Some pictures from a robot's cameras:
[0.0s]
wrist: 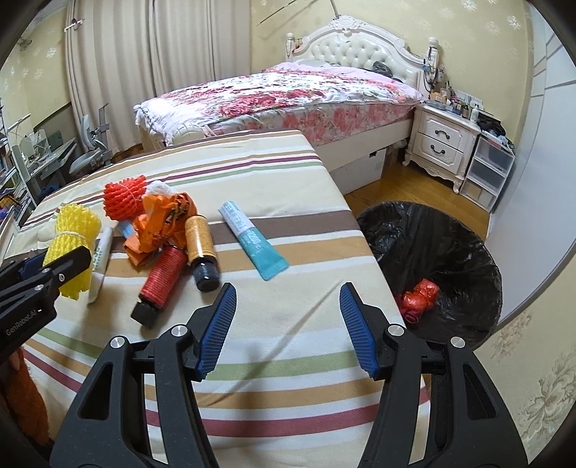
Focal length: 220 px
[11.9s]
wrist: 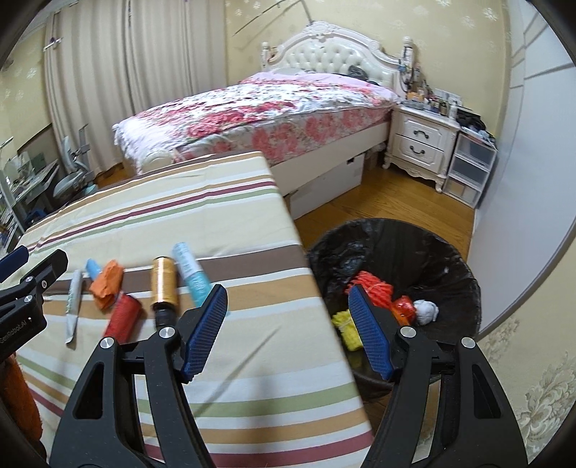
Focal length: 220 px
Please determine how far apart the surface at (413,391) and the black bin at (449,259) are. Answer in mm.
336 mm

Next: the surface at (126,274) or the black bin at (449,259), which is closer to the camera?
the surface at (126,274)

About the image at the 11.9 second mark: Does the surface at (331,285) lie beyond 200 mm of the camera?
yes

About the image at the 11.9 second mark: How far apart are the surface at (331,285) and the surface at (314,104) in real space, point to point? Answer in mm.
864 mm

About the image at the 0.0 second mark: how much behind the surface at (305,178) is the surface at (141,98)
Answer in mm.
1578 mm

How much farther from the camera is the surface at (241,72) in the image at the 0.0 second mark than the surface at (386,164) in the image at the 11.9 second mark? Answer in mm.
885 mm

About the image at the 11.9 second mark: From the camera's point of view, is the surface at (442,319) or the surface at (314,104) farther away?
the surface at (314,104)

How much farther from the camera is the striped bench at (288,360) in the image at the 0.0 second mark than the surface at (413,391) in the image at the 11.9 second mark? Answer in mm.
81 mm

